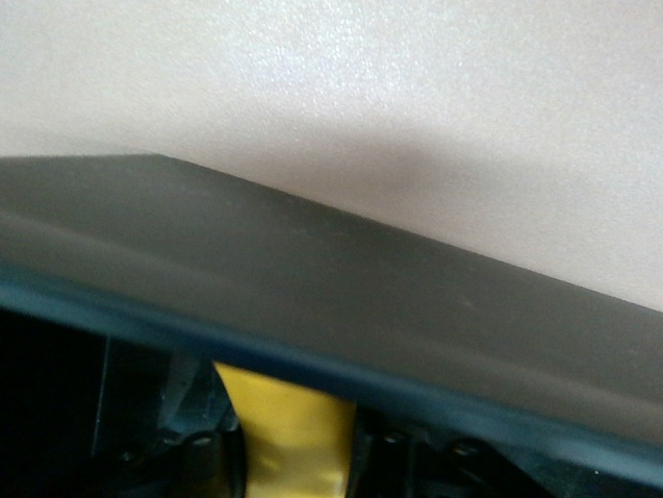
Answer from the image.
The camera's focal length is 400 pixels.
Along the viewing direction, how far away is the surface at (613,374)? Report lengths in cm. 5.6
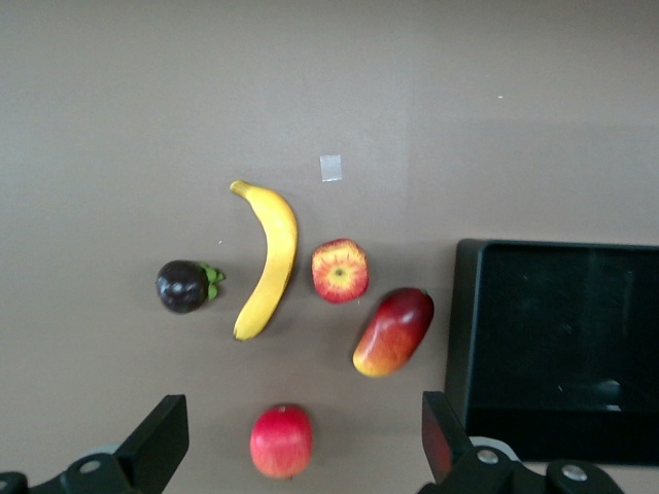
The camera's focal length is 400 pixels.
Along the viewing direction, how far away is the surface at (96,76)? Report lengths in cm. 45.7
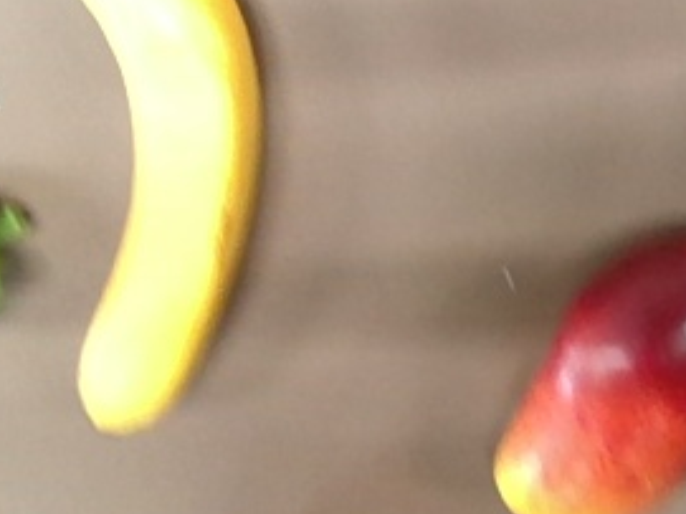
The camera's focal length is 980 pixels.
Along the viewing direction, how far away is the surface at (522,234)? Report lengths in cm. 33.1
